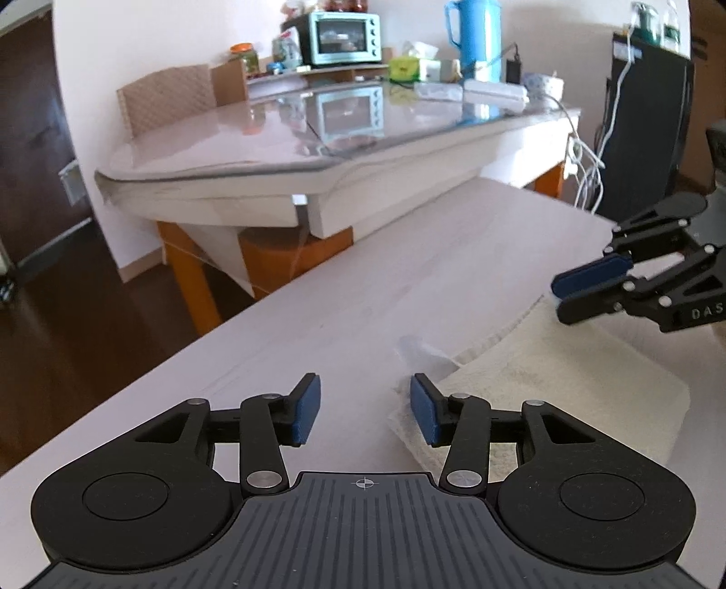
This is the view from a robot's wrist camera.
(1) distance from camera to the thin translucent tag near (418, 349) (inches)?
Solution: Approx. 8.5in.
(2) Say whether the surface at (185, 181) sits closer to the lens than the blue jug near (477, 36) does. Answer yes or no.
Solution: Yes.
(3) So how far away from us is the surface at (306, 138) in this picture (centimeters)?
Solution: Approx. 30.5cm.
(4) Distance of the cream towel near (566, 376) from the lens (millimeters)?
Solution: Approx. 174mm.
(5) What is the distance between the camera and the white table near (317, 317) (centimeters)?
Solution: Approx. 24.4cm.
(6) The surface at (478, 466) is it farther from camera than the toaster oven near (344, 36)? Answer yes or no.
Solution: No.
